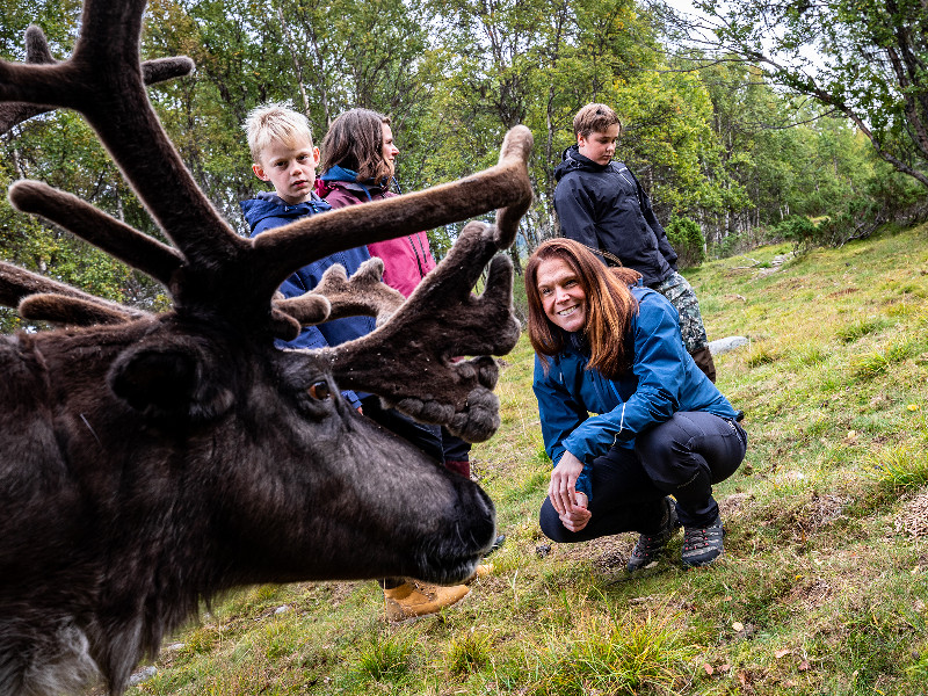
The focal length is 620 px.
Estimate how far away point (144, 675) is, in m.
4.086
